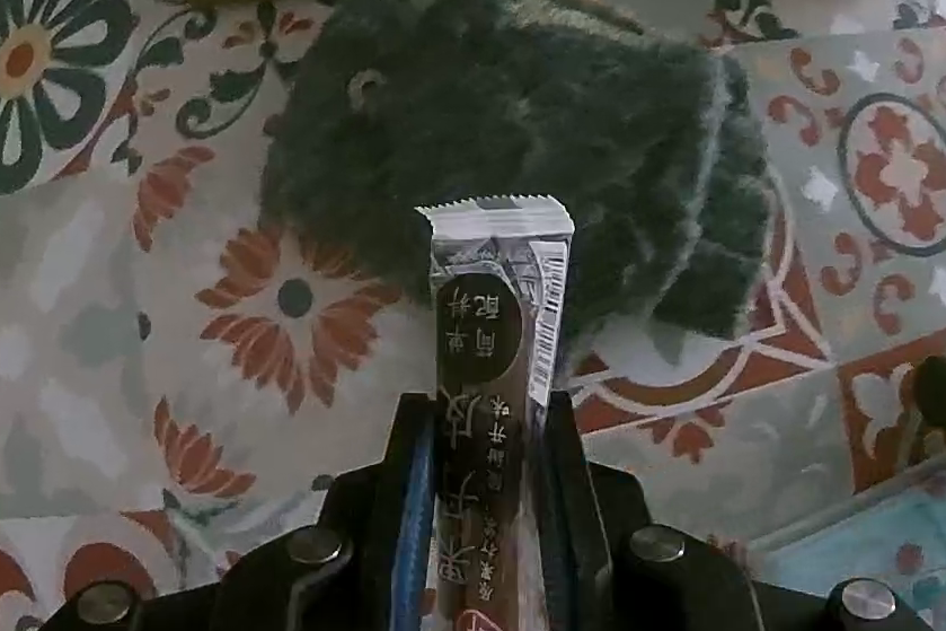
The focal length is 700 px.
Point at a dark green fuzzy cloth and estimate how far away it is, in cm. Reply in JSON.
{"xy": [505, 80], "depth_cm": 15.6}
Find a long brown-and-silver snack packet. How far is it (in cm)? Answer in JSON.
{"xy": [500, 253], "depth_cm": 11.1}
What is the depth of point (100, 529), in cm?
16.1
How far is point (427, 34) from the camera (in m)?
0.162
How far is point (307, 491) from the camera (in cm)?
16.5
